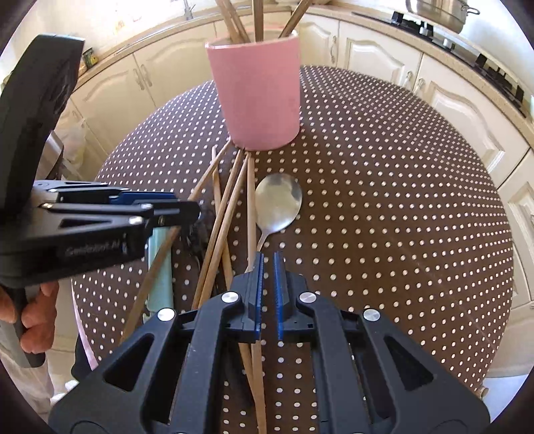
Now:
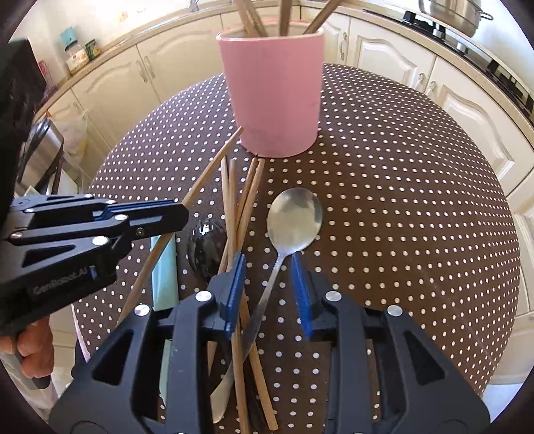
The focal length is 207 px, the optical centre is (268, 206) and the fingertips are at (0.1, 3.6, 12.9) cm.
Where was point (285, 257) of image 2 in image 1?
[268, 235]
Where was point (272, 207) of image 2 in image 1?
[256, 191]
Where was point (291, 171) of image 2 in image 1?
[275, 161]
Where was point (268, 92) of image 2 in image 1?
[251, 92]
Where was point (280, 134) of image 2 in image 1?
[264, 129]
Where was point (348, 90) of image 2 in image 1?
[332, 89]
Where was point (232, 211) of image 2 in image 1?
[220, 197]
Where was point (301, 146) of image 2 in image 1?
[283, 139]
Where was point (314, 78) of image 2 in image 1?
[291, 78]
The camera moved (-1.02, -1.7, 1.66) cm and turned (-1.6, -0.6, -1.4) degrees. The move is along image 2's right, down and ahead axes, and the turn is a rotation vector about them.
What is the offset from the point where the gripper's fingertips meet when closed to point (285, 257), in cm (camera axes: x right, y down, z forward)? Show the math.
Match in image 1: (268, 235)
Lens distortion: small
With the camera's turn undone = (268, 235) rotated by (1.6, 0.6, 1.4) degrees = (270, 229)
Disparity in y = 229 - 257 = -28 px
Pixels from centre = 229 - 206 = 23 px
Depth = (focal length * move down - pixels from centre * move ahead) / disparity = (207 * (-1.7) - 23 * 1.66) / (-28) = (-351.9 - 38.18) / (-28) = -390.08 / (-28) = 13.9 cm
Right of the camera: about 1.2 cm
Down from the camera: about 3.6 cm
From the fingertips = (right, down, depth) - fingertips = (1.2, 3.6, 13.9) - (0.1, 3.6, 12.9) = (1.1, 0.0, 1.0) cm
If I closed now, would that point be between the fingertips? maybe
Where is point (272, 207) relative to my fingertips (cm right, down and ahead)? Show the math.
Match in image 1: (256, 191)
Lens distortion: small
With the camera's turn undone = (256, 191) rotated by (1.6, 0.6, 1.4) degrees = (259, 185)
Disparity in y = 185 - 207 = -22 px
Pixels from centre = 185 - 206 = -21 px
Depth = (focal length * move down - pixels from centre * move ahead) / disparity = (207 * (-1.7) - (-21) * 1.66) / (-22) = (-351.9 - (-34.86)) / (-22) = -317.04 / (-22) = 14.4 cm
Right of the camera = (x - centre x) * depth / focal length = (272 - 268) * 14.4 / 207 = 0.3 cm
Down from the camera = (y - centre y) * depth / focal length = (207 - 206) * 14.4 / 207 = 0.1 cm
From the fingertips = (right, down, depth) - fingertips = (0.3, 0.1, 14.4) - (0.1, 3.6, 12.9) = (0.2, -3.5, 1.5) cm
If I closed now, would that point be between the fingertips? no
